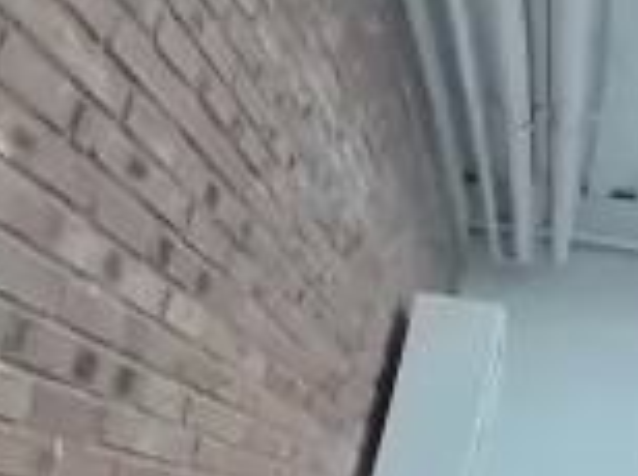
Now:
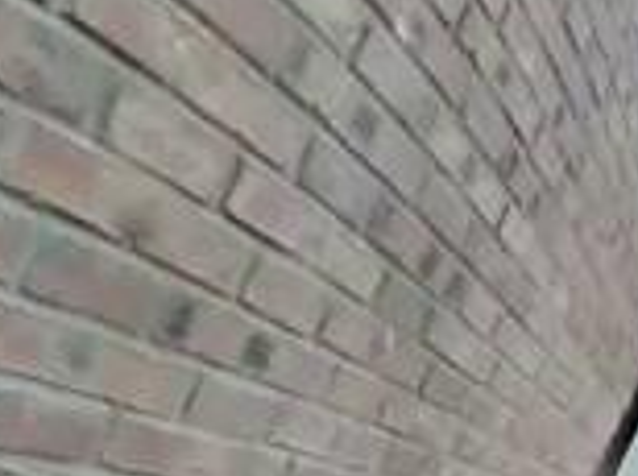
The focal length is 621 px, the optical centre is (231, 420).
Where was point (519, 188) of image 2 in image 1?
[179, 272]
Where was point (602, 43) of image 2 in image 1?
[252, 115]
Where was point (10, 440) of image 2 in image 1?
out of view
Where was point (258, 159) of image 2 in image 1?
out of view
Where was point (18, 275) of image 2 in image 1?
out of view
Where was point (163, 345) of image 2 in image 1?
out of view
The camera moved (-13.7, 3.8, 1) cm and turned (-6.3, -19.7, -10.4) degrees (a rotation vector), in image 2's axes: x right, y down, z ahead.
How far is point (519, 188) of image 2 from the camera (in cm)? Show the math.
Match in image 1: (179, 272)
Lens distortion: too large to triangulate
Estimated depth ~ 78.3 cm
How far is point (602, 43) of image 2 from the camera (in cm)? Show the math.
Match in image 1: (252, 115)
Lens distortion: too large to triangulate
Estimated depth ~ 78.8 cm
